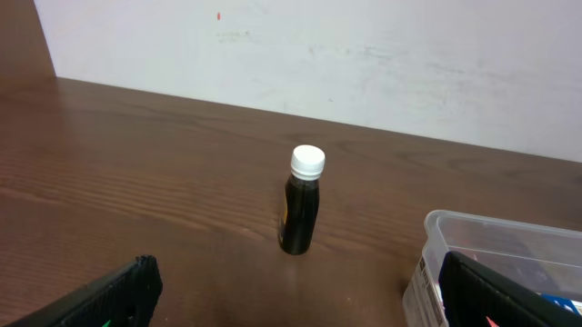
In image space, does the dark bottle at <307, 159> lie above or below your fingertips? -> In the 2D image, the dark bottle at <307, 159> is above the fingertips.
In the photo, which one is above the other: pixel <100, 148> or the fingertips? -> Pixel <100, 148> appears above the fingertips in the photo.
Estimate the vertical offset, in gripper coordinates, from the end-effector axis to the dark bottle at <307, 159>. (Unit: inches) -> The gripper should go 1.5 in down.
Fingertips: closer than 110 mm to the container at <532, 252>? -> no
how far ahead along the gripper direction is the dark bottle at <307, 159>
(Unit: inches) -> 6.5 in ahead.
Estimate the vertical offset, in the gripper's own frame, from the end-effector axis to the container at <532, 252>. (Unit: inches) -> You'd move 4.1 in down.
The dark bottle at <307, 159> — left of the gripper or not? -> no
